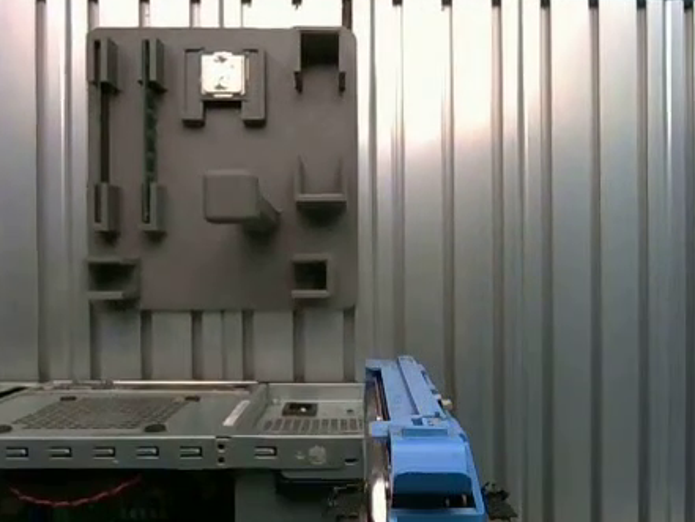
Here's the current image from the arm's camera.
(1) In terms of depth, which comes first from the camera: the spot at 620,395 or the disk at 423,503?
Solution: Closer: the disk at 423,503
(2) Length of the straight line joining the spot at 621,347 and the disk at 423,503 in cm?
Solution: 41.6 cm or so.
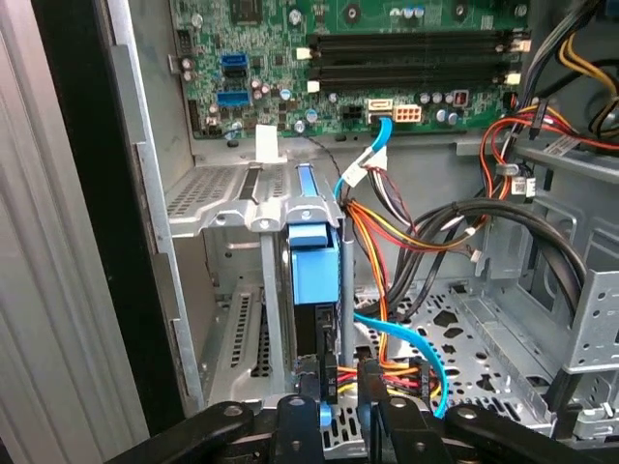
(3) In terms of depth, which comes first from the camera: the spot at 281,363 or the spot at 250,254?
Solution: Closer: the spot at 281,363
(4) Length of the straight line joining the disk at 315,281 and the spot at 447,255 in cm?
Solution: 21.9 cm or so.
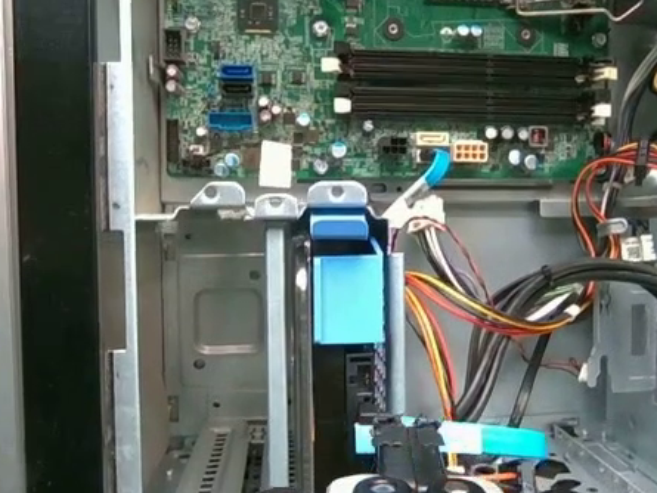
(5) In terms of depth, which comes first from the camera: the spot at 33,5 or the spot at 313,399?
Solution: Closer: the spot at 33,5
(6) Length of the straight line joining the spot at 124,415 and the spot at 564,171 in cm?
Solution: 26.6 cm or so.
